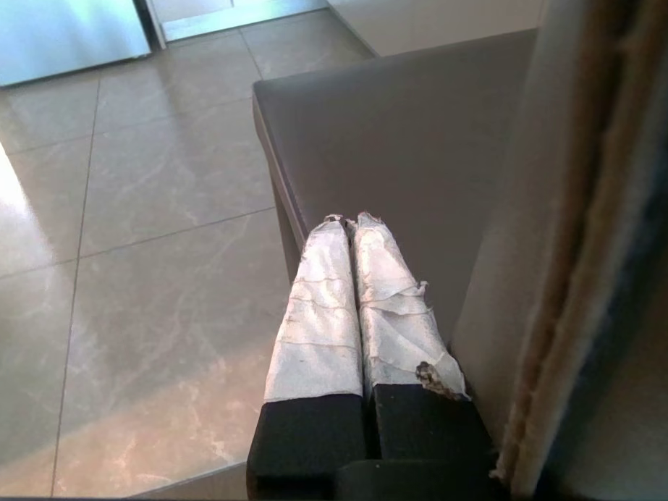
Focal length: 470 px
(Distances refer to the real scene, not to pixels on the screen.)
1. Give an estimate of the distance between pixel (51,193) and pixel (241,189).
about 56.1 cm
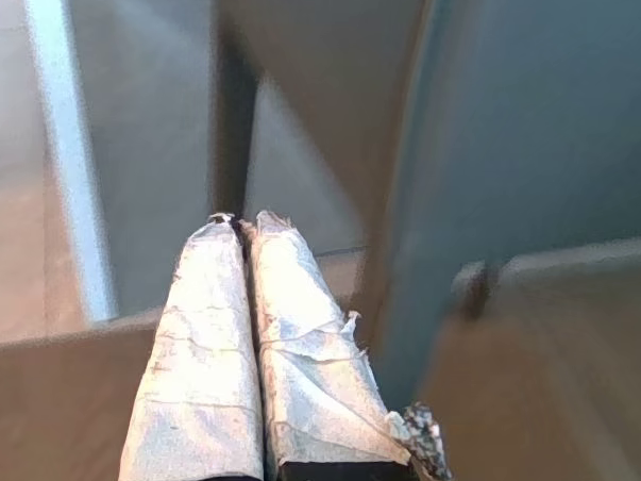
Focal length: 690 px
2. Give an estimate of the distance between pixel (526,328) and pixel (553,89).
about 87.0 cm
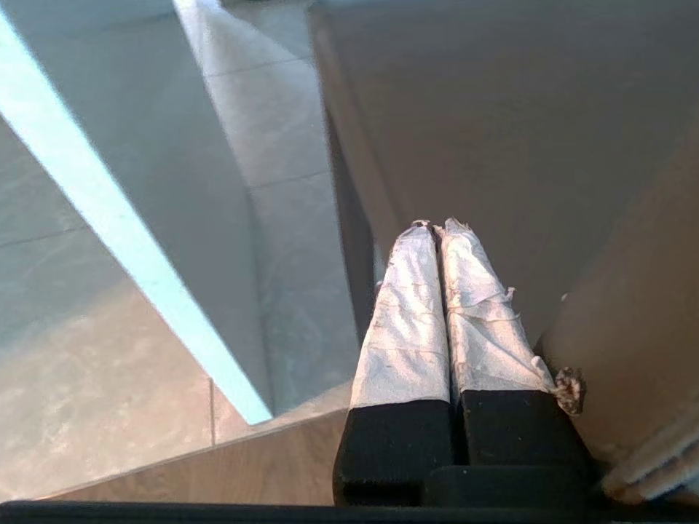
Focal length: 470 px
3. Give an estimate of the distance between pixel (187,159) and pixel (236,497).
about 51.0 cm
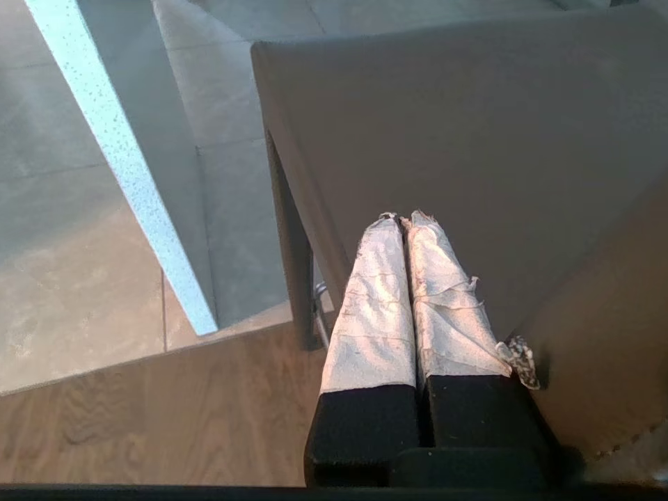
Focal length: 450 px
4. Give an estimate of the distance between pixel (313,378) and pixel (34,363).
about 51.9 cm
